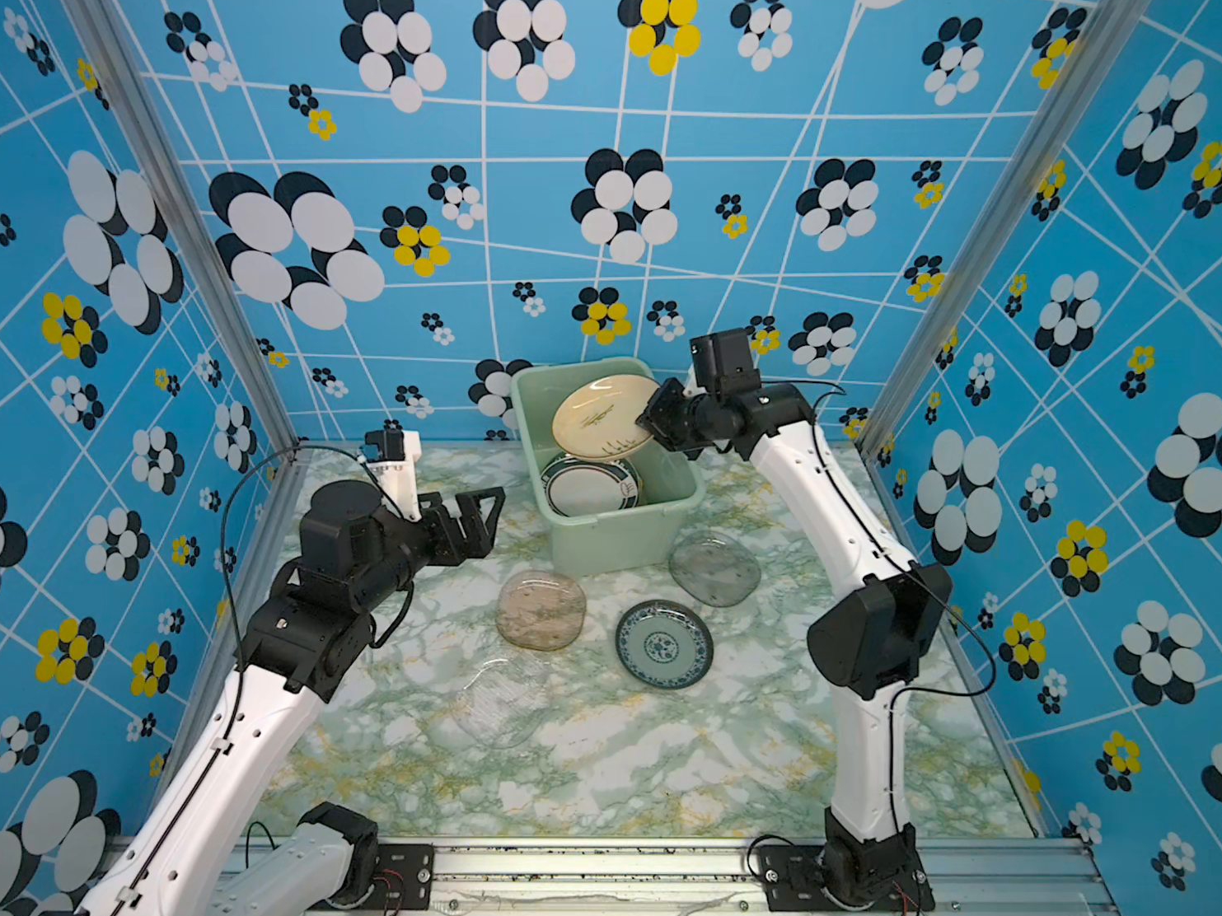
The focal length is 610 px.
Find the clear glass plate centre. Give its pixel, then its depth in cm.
(503, 702), 89.4 cm
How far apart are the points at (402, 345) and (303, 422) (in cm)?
29.8
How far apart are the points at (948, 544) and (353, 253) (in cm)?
108.8
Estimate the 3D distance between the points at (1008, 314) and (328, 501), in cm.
99.4
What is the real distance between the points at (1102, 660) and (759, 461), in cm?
53.7
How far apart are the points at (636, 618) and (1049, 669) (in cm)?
56.3
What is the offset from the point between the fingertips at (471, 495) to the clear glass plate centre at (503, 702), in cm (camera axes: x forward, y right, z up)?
20.3, 2.4, -30.4
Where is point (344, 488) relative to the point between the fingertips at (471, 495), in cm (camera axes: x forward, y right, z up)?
-17.7, -8.7, 0.5
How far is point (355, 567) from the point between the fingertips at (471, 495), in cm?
20.5
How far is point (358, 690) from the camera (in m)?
0.915
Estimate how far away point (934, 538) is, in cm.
107.0
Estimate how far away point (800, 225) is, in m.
0.927
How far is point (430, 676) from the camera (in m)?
0.916
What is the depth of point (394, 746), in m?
0.860
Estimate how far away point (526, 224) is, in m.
0.933
